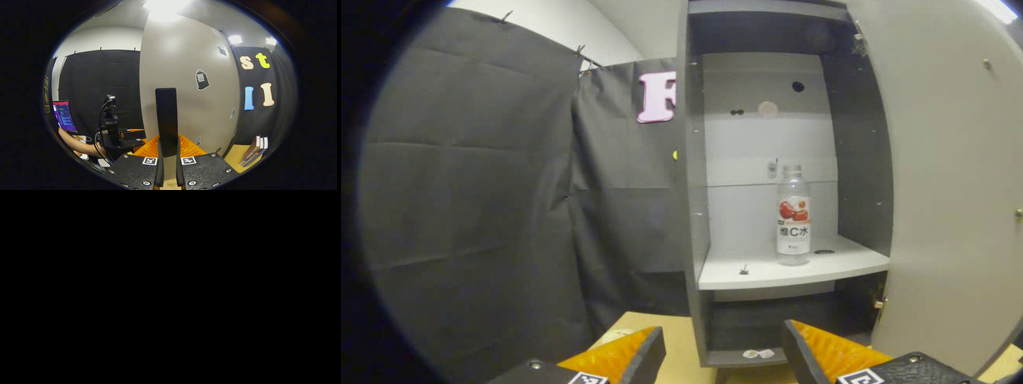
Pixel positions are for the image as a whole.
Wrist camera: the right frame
Prompt: Please determine how far apart the spot at (601,230) and the bottle located at (792,214) are. I need it in centimeters. Tell me briefly.
Response: Estimated: 88.4cm.

Prompt: From the camera's point of view, how much farther is the spot at (578,76) than the bottle located at (792,214) in centimeters? Tell me briefly.
Response: 74.9cm.

Prompt: Farther one, the white shelf located at (772,271) or the spot at (669,212)? Answer in a sentence.
Response: The spot at (669,212), it's more distant.

